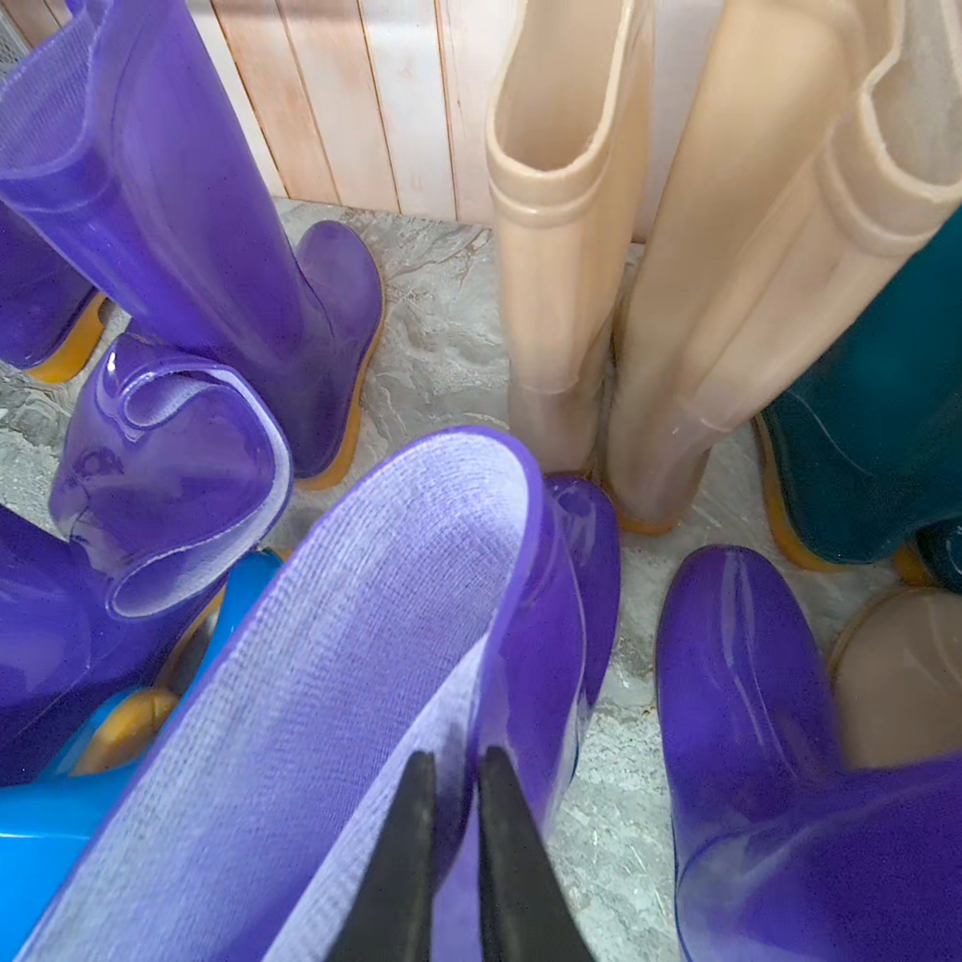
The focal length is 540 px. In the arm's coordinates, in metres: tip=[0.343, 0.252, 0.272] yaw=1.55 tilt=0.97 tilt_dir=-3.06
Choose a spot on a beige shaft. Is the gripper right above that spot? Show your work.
Beige shaft: pixel (832, 145)
Where the gripper would land: (465, 781)
Offset right in the image ≈ 0.099 m
Offset up in the image ≈ 0.141 m
Image right, in the arm's axes = (cos(yaw), sin(yaw)) = (cos(1.55), sin(1.55)) = (0.021, 1.000)
Image up, in the arm's axes = (-sin(yaw), cos(yaw)) = (-1.000, 0.021)
Move = offset right · image right + offset up · image up = 0.099 · (0.021, 1.000) + 0.141 · (-1.000, 0.021) = (-0.139, 0.102) m
New position = tip + move = (0.343, 0.252) + (-0.139, 0.102) = (0.204, 0.354) m
Length of the move = √((-0.139)² + 0.102²) = 0.172 m
Lined up (within 0.02 m)? 0.172 ≥ 0.02, so no
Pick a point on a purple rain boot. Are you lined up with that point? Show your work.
Purple rain boot: pixel (105, 142)
Where the gripper would land: (465, 781)
Offset right in the image ≈ -0.127 m
Offset up in the image ≈ 0.182 m
Image right, in the arm's axes = (cos(yaw), sin(yaw)) = (cos(1.55), sin(1.55)) = (0.021, 1.000)
Image up, in the arm's axes = (-sin(yaw), cos(yaw)) = (-1.000, 0.021)
Move = offset right · image right + offset up · image up = -0.127 · (0.021, 1.000) + 0.182 · (-1.000, 0.021) = (-0.185, -0.123) m
New position = tip + move = (0.343, 0.252) + (-0.185, -0.123) = (0.158, 0.129) m
Length of the move = √((-0.185)² + (-0.123)²) = 0.222 m
Lined up (within 0.02 m)? 0.222 ≥ 0.02, so no
